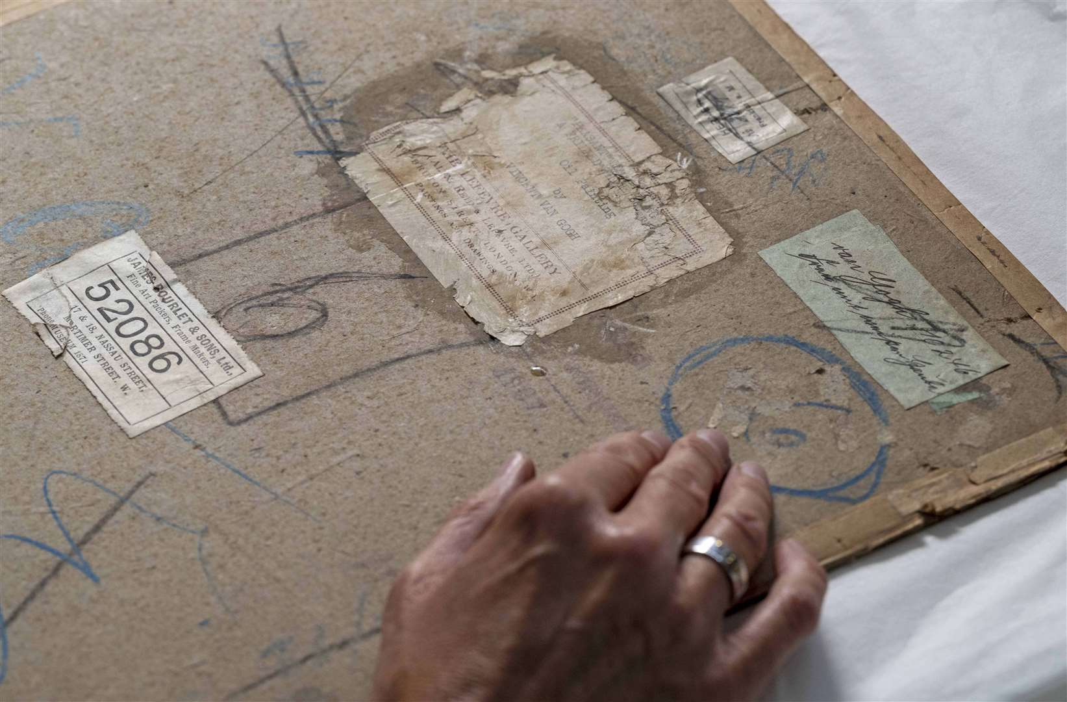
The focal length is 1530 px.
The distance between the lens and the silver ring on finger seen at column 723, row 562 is 0.41m.
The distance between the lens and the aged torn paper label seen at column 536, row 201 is 0.51m.
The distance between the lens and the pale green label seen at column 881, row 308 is 0.48m.
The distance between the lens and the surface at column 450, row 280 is 0.49m.
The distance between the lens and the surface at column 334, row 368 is 0.47m.
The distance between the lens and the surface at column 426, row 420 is 0.46m.
